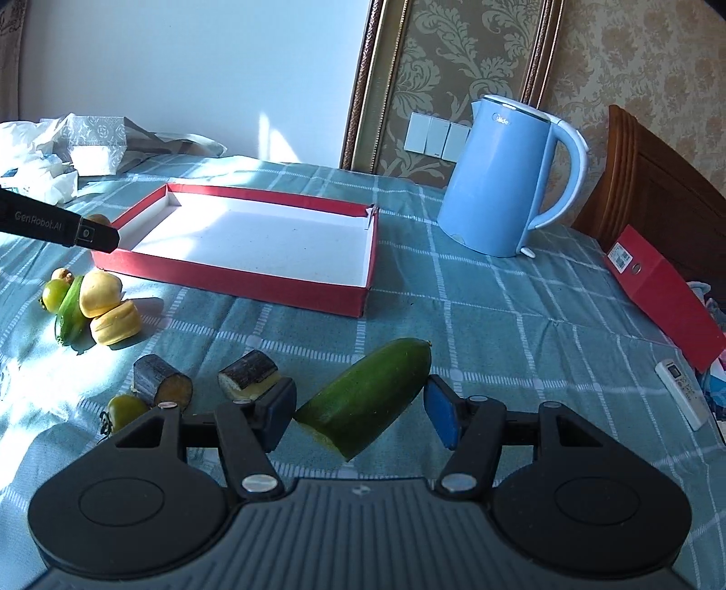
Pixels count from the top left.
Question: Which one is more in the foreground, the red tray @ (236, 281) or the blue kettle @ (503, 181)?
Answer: the red tray

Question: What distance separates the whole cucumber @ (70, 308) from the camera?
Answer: roughly 21.8 centimetres

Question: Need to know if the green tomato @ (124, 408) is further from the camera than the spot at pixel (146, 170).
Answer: no

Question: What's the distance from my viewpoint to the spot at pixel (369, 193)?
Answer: roughly 57.9 centimetres

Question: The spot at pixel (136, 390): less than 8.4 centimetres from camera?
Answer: no

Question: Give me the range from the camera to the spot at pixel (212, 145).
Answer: roughly 59.0 centimetres

